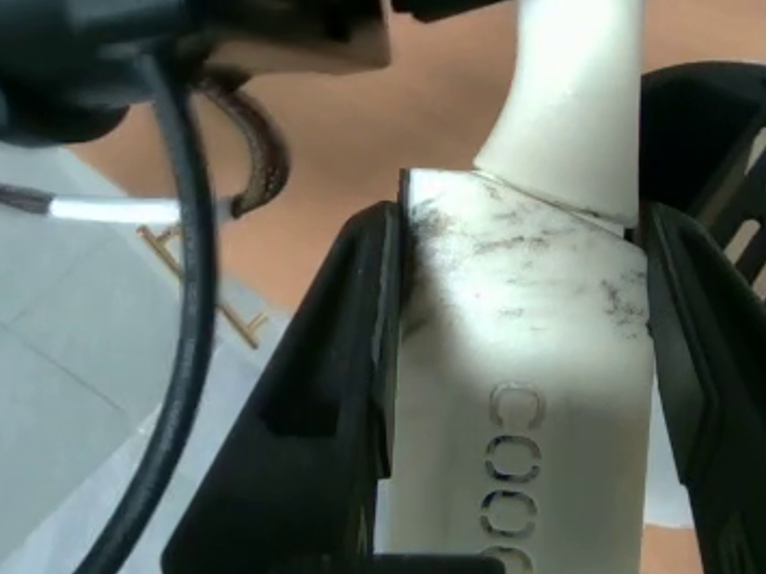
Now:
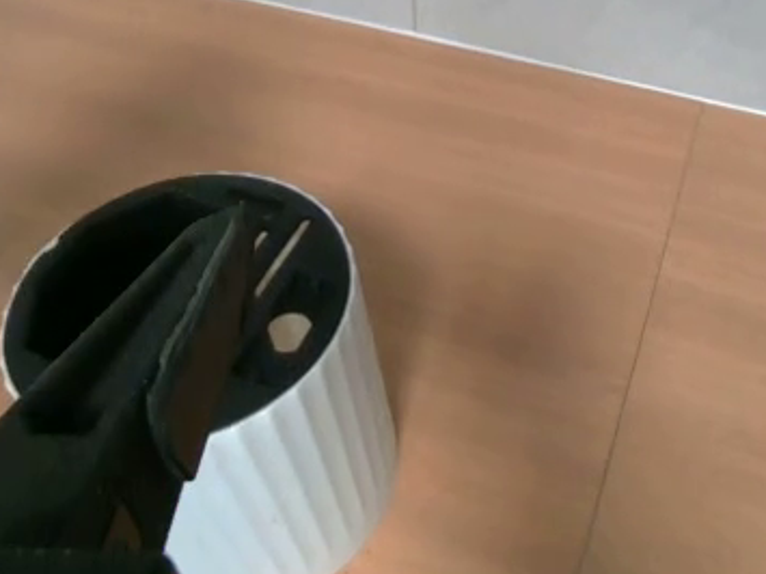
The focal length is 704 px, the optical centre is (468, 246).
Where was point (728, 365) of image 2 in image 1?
out of view
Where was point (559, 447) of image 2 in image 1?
out of view
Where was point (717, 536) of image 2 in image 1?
out of view
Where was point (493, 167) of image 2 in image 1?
out of view
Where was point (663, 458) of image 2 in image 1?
out of view
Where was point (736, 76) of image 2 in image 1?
out of view
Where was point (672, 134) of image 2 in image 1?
out of view
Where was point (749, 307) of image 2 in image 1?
out of view
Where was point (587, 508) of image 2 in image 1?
out of view
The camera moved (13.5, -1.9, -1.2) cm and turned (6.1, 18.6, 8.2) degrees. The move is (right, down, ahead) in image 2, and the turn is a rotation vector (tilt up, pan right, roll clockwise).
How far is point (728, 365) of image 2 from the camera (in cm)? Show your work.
Same point in image 1: out of view, so can't triangulate
Depth by eye ~ 53.3 cm
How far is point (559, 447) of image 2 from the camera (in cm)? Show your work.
Same point in image 1: out of view, so can't triangulate
Depth by eye ~ 48.9 cm
